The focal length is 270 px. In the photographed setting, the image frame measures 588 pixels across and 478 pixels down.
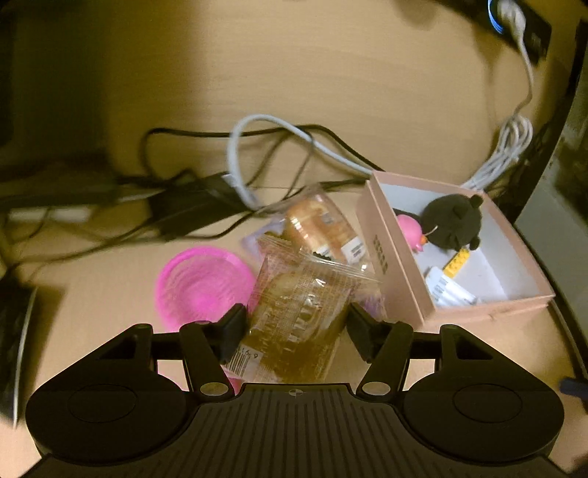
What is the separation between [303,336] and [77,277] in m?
0.259

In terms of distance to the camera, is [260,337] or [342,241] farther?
[342,241]

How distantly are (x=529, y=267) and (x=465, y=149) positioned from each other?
0.208 meters

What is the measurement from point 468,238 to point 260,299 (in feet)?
0.951

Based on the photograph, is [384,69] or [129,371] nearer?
[129,371]

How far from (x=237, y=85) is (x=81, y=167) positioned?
0.626 feet

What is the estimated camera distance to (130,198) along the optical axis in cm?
31.9

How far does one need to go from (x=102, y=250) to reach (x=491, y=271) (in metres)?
0.501

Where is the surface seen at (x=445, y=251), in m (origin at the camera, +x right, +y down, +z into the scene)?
(0.202, 0.013, 0.329)

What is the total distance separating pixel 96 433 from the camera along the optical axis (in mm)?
36

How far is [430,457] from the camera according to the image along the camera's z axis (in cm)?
3.6

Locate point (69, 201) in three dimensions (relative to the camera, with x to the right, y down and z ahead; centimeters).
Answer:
(-19.0, -3.4, 17.3)

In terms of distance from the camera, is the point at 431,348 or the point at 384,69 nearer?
the point at 431,348

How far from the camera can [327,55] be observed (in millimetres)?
256

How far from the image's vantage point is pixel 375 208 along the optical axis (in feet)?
0.981

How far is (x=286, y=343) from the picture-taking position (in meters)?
0.127

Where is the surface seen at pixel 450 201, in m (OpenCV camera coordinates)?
(0.193, -0.050, 0.301)

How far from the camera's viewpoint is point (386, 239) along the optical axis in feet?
0.877

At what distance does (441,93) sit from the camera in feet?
0.957

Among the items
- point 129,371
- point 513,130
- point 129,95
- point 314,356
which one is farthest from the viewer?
point 513,130

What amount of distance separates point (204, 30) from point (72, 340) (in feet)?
1.100

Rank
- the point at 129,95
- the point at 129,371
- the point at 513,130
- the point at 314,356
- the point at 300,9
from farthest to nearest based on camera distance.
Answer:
1. the point at 513,130
2. the point at 129,95
3. the point at 300,9
4. the point at 314,356
5. the point at 129,371

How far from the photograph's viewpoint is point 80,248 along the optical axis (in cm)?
25.4
